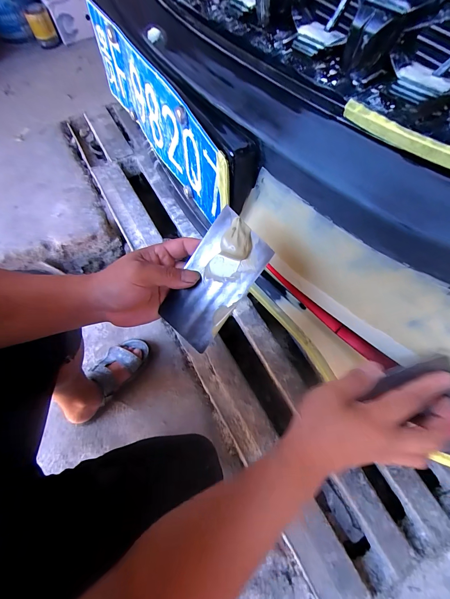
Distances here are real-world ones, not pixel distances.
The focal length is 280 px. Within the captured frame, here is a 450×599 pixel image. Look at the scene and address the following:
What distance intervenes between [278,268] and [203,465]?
31.1 centimetres

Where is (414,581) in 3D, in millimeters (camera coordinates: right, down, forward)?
(401, 598, 582)

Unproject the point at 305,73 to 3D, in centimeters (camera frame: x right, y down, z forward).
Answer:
(7.2, -20.2, 24.5)

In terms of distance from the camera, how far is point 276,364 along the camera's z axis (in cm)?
77.2

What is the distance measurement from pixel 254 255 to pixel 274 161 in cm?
9.6

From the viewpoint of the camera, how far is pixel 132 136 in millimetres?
1122

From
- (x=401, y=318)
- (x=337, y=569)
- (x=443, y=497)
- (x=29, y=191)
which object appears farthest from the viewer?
(x=29, y=191)

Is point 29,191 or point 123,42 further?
point 29,191

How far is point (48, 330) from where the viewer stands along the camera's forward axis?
310 mm

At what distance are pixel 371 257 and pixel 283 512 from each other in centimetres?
24.4

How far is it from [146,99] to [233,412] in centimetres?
67.1

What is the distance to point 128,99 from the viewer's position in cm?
48.0

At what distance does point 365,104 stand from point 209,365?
0.650 m

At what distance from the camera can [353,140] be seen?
22.6 cm

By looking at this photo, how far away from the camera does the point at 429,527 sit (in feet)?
2.033

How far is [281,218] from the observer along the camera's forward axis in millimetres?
314

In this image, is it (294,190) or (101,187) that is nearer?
(294,190)

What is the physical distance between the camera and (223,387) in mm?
734

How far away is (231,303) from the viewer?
0.274 metres

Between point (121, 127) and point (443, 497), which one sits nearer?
point (443, 497)

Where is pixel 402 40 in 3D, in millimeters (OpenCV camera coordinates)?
(114, -166, 176)

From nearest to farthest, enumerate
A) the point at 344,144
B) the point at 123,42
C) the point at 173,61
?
the point at 344,144
the point at 173,61
the point at 123,42

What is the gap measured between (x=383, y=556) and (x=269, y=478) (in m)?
0.607
